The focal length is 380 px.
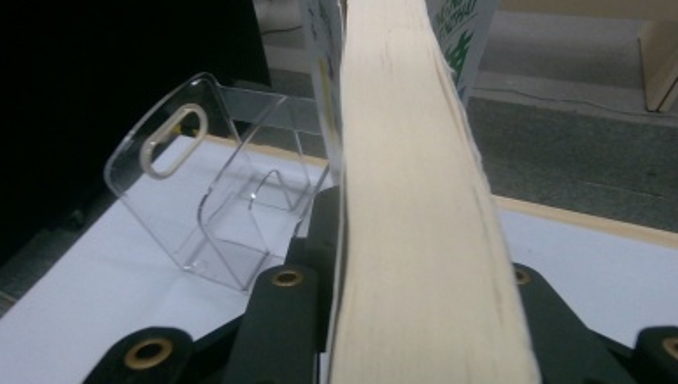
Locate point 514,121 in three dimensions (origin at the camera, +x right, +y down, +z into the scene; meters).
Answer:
(0.669, -0.267, 1.438)

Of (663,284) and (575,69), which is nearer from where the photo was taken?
(663,284)

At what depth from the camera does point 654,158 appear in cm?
123.6

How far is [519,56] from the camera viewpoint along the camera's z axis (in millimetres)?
1720

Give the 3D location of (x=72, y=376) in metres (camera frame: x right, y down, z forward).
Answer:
(-0.230, 0.159, 0.331)

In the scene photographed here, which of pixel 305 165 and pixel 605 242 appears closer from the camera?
pixel 605 242

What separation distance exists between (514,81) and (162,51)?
140.0 centimetres

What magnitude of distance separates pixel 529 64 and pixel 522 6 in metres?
0.434

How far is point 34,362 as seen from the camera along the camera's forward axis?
0.344 m

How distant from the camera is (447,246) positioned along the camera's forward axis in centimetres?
6.7

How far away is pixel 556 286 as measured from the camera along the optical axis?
1.075 feet

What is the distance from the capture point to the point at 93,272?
1.310 ft

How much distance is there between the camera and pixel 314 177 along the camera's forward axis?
0.448 meters

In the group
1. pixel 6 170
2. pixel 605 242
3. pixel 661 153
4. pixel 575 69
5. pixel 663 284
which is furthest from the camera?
pixel 575 69

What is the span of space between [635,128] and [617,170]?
247mm

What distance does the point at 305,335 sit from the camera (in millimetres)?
63

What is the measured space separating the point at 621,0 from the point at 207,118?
1.415 meters

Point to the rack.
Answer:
(211,181)
